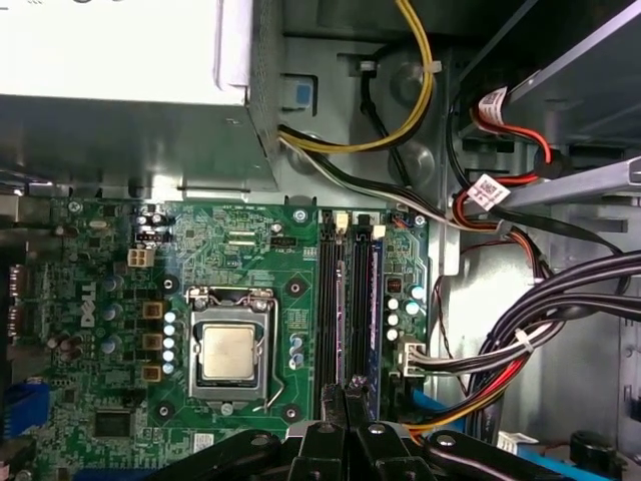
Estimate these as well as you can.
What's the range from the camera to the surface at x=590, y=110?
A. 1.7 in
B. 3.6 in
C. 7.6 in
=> C. 7.6 in
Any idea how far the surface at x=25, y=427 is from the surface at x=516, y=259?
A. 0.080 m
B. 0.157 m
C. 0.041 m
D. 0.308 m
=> D. 0.308 m
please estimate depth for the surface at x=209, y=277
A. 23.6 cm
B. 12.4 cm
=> A. 23.6 cm
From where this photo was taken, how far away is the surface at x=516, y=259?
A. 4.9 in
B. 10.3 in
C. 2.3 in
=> B. 10.3 in
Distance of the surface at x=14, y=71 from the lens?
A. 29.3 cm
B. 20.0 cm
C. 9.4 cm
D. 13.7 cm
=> C. 9.4 cm
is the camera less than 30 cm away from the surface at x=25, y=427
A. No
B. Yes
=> B. Yes
